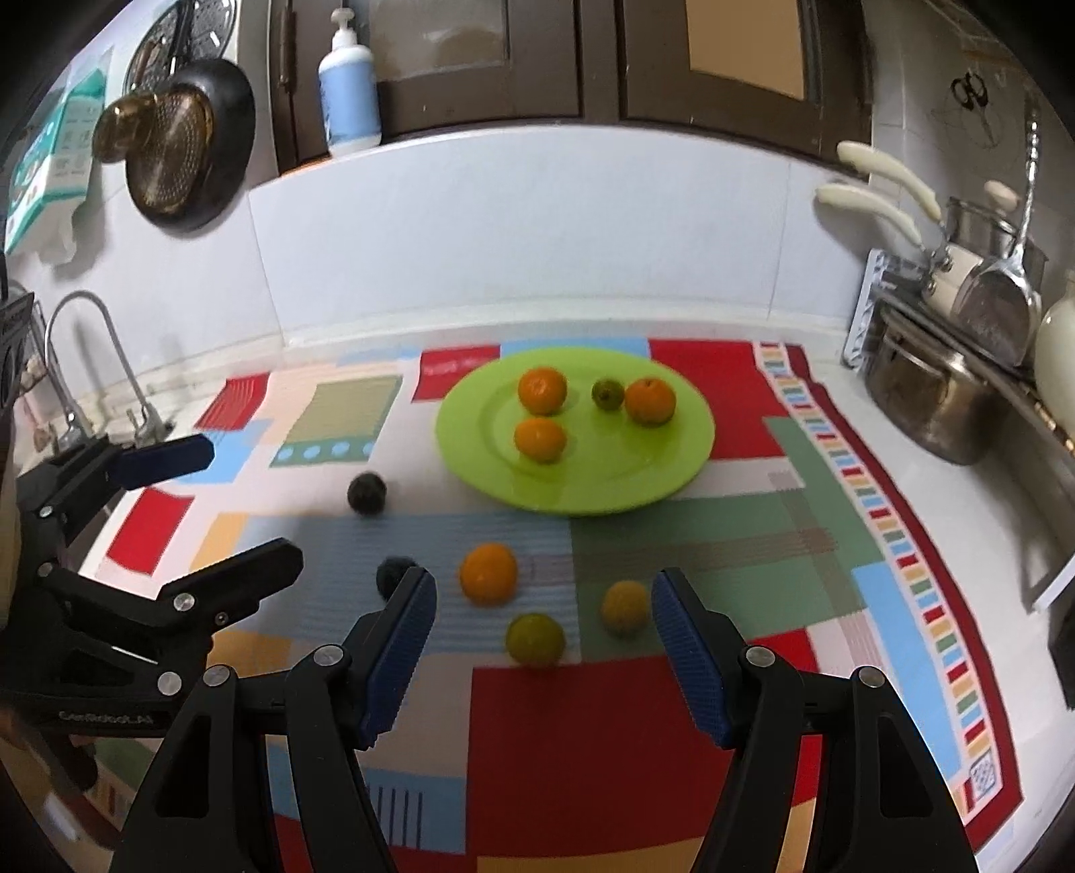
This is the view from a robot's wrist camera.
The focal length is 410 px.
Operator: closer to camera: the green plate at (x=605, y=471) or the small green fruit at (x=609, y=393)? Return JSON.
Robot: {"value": "green plate"}
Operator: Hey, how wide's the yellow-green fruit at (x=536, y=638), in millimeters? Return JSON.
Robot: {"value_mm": 29}
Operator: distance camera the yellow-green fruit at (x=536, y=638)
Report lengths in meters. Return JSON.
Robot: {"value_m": 0.180}
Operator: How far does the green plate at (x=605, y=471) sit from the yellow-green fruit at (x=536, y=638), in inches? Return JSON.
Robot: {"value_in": 5.5}
